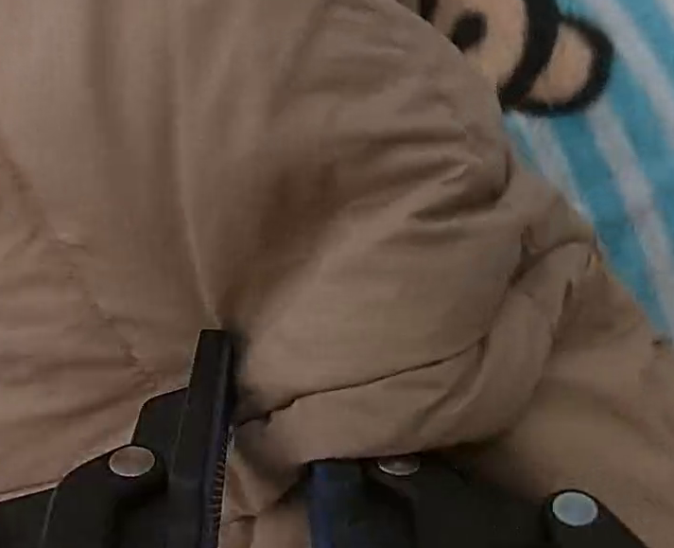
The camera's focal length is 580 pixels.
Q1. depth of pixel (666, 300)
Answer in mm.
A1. 107 millimeters

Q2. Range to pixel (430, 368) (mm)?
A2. 87 millimeters

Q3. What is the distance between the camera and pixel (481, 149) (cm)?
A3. 9.0 centimeters

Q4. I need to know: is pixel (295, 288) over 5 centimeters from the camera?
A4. yes

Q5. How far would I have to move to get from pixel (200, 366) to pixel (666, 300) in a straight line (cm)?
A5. 9.2 centimeters

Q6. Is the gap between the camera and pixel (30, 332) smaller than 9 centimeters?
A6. no

